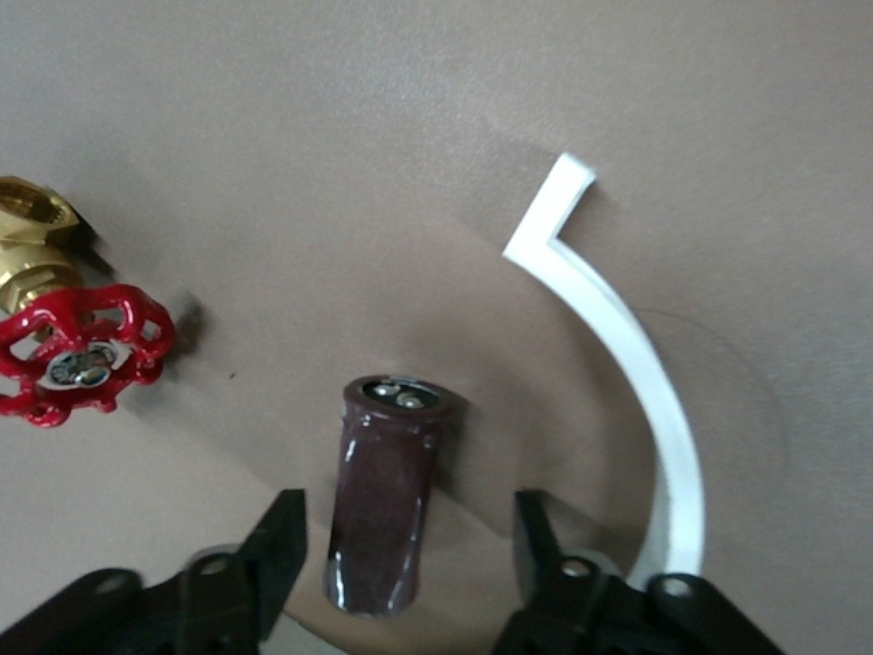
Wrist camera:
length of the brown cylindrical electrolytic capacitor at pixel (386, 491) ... 6.5 centimeters
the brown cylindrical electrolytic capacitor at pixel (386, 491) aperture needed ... 2.5 centimeters
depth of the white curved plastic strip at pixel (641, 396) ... 12.1 centimeters
